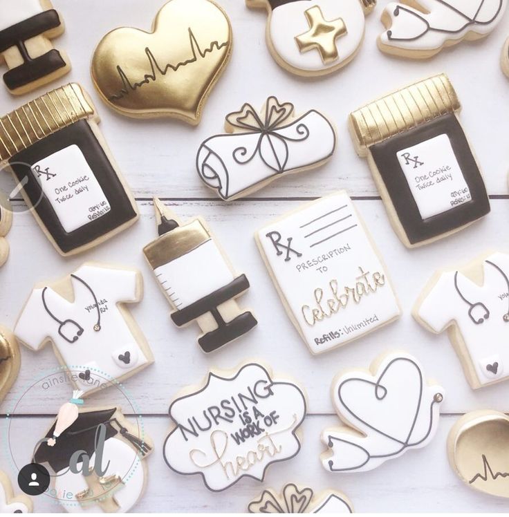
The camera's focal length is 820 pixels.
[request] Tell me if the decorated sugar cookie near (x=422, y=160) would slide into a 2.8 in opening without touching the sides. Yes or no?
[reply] yes
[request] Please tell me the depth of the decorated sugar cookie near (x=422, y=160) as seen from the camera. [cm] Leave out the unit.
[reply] 45.7
